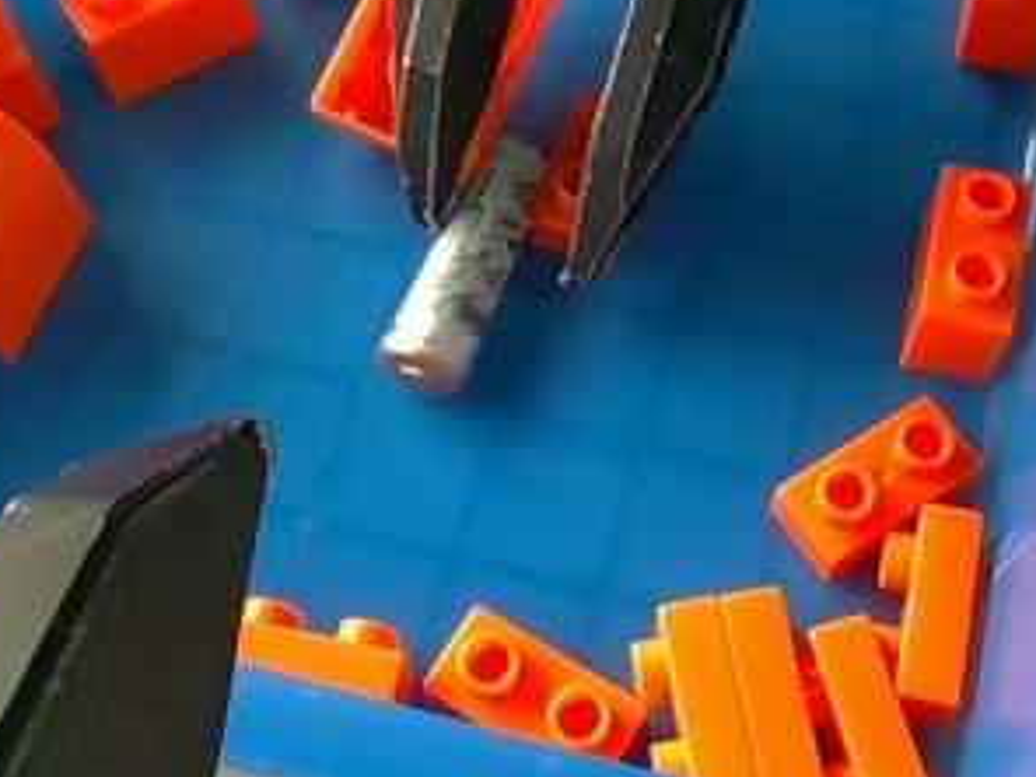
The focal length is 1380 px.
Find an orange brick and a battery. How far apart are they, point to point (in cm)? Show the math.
Orange brick: pixel (911, 460), depth ~ 20.4 cm
Battery: pixel (435, 330), depth ~ 21.8 cm
Gap in the image plane ~ 7.5 cm
Depth gap = 21.8 - 20.4 = 1.4 cm
Straight-line distance = sqrt(gap in the image plane**2 + depth gap**2) = sqrt(7.5**2 + 1.4**2) = 7.6 cm
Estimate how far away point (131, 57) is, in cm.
24.2
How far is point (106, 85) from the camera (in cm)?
24.4
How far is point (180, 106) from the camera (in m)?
0.251
